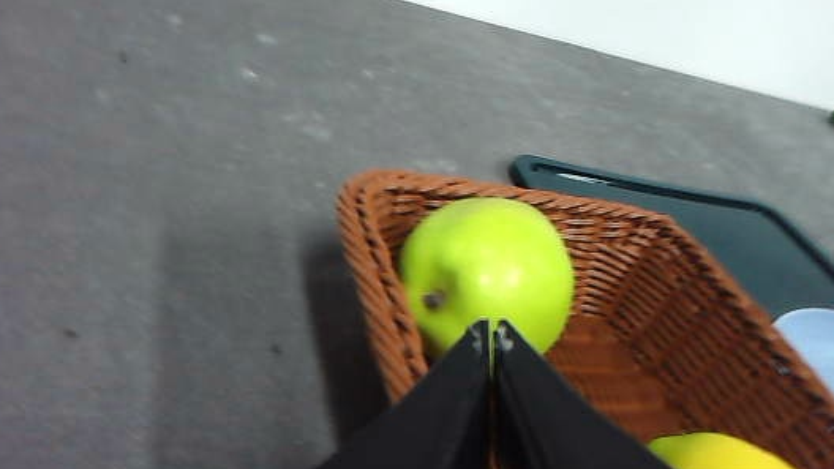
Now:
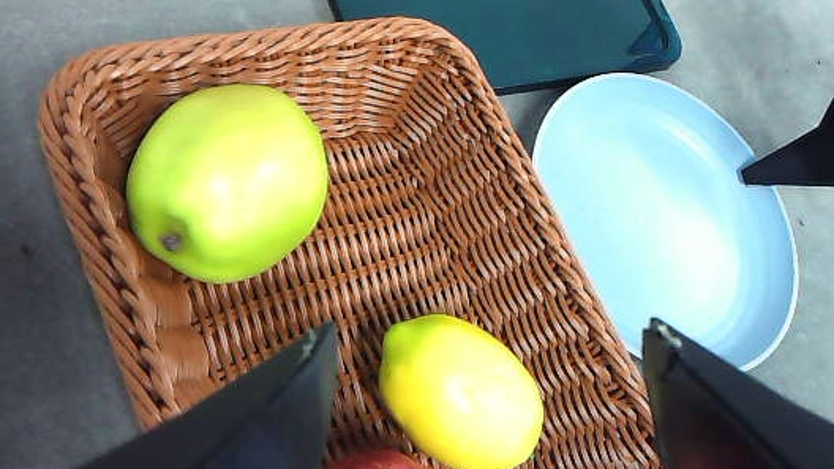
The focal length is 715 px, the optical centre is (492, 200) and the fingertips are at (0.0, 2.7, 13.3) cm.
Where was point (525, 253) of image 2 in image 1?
[783, 414]
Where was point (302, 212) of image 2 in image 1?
[557, 299]
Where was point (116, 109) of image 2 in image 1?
[388, 220]
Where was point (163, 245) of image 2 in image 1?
[425, 305]
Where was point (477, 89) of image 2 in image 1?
[705, 261]
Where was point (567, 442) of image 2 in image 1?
out of view
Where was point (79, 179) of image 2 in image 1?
[367, 229]
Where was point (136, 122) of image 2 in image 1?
[400, 233]
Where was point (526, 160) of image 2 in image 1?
[770, 323]
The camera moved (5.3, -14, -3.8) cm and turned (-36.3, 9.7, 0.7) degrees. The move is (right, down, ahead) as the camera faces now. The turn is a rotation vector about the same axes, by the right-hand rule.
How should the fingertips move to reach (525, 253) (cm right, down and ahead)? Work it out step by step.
Match in image 1: (783, 414)
Lens distortion: small
With the camera's turn undone = (783, 414) rotated by (36.3, -9.7, -0.7) degrees = (650, -58)
Shift in y = -58 - 253 = -311 px
Pixels from centre = -58 - 200 = -258 px
Depth = (focal length * move down - pixels from centre * move ahead) / shift = (715 * (-14) - (-258) * (-3.8)) / (-311) = (-10010 - 980.4) / (-311) = -10990.4 / (-311) = 35.3 cm
Right of the camera = (x - centre x) * depth / focal length = (525 - 492) * 35.3 / 715 = 1.6 cm
Down from the camera = (y - centre y) * depth / focal length = (253 - 200) * 35.3 / 715 = 2.6 cm
Offset = (right, down, depth) - fingertips = (1.6, 2.6, 35.3) - (0.0, 2.7, 13.3) = (1.6, -0.1, 22.0) cm
Between the fingers? no
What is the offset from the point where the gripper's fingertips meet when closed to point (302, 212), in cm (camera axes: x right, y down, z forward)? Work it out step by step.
Match in image 1: (557, 299)
Lens distortion: small
With the camera's turn undone = (557, 299) rotated by (36.3, -9.7, -0.7) degrees = (430, -188)
Shift in y = -188 - 212 = -400 px
Pixels from centre = -188 - 200 = -388 px
Depth = (focal length * move down - pixels from centre * move ahead) / shift = (715 * (-14) - (-388) * (-3.8)) / (-400) = (-10010 - 1474.4) / (-400) = -11484.4 / (-400) = 28.7 cm
Right of the camera = (x - centre x) * depth / focal length = (302 - 492) * 28.7 / 715 = -7.6 cm
Down from the camera = (y - centre y) * depth / focal length = (212 - 200) * 28.7 / 715 = 0.5 cm
Offset = (right, down, depth) - fingertips = (-7.6, 0.5, 28.7) - (0.0, 2.7, 13.3) = (-7.6, -2.2, 15.4) cm
Between the fingers? no
